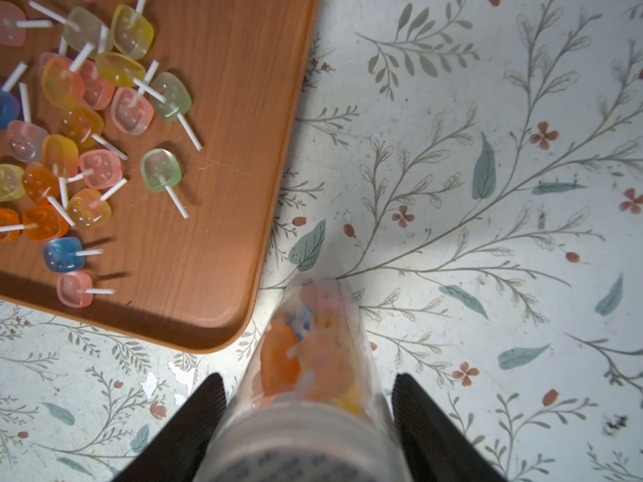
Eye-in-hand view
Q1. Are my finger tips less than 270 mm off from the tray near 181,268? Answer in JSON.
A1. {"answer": true}

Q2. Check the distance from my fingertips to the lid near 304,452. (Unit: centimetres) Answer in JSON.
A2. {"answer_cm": 4.2}

